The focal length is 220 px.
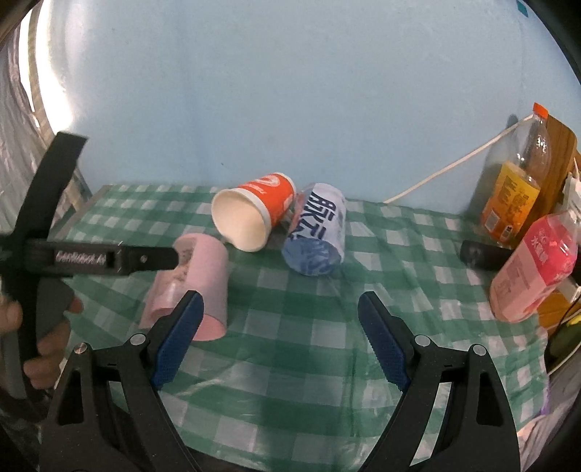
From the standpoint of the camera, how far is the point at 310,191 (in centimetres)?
27.8

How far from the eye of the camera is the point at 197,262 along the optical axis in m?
0.197

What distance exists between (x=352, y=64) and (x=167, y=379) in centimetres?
35.8

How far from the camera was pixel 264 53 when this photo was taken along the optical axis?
24.0cm

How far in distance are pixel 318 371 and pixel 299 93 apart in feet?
1.142

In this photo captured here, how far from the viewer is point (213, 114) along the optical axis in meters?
0.323

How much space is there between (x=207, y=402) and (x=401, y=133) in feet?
1.366

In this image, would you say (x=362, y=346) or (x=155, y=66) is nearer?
(x=362, y=346)

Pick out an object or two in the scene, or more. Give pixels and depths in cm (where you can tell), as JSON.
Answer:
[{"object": "pale blue wall", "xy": [290, 90], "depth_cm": 27.7}, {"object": "white cable", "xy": [450, 167]}, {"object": "pink bottle", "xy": [534, 268]}]

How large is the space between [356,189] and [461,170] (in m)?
0.201

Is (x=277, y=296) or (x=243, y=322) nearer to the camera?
(x=243, y=322)

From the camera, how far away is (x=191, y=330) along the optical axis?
9.2 centimetres

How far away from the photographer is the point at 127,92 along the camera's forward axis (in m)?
0.298

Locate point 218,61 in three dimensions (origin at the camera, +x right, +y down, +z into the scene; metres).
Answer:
(-0.098, -0.264, 0.256)

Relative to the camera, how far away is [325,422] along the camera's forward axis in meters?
0.144

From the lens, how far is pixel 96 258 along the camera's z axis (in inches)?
3.68

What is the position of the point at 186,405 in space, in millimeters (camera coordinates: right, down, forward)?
(-92, 163, 153)

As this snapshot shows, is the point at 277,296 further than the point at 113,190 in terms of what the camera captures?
No
